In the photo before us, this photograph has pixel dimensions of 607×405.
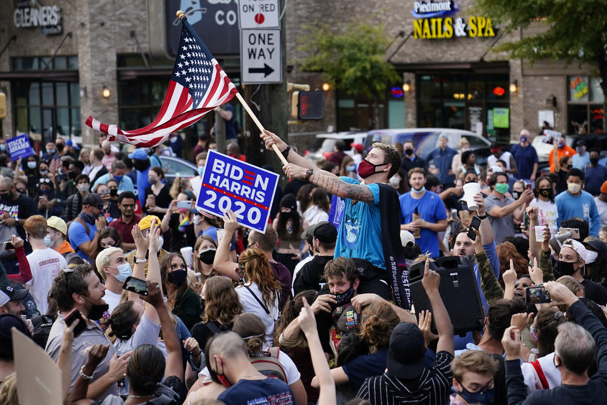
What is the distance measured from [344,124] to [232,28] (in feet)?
70.0

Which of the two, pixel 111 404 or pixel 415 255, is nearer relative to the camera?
pixel 111 404

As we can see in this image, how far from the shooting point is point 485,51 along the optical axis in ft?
95.7

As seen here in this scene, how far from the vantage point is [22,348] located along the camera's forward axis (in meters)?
3.73

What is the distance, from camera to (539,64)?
28.2 meters

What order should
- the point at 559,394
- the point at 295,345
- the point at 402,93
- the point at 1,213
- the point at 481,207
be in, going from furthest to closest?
1. the point at 402,93
2. the point at 1,213
3. the point at 481,207
4. the point at 295,345
5. the point at 559,394

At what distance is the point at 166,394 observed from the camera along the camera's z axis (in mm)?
4805

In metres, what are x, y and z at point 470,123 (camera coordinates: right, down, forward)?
(6.19, -2.92, 30.84)

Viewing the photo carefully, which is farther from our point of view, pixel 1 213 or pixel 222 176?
pixel 1 213

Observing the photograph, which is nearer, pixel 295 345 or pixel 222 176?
pixel 295 345

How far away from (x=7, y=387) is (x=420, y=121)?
93.9ft

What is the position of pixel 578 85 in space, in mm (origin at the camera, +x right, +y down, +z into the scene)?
(9138, -3877, 27719)

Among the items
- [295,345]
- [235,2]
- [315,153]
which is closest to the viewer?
[295,345]

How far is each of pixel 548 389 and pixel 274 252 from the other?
12.9ft

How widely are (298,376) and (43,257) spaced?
157 inches

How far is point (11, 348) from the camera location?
4953 mm

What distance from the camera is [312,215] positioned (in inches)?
396

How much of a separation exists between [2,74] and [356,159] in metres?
20.8

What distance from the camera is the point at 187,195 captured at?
1106 centimetres

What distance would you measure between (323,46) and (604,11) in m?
12.8

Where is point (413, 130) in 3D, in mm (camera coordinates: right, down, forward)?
(3156, -2081, 24000)

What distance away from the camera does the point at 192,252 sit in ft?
30.0

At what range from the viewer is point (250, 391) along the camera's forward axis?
169 inches
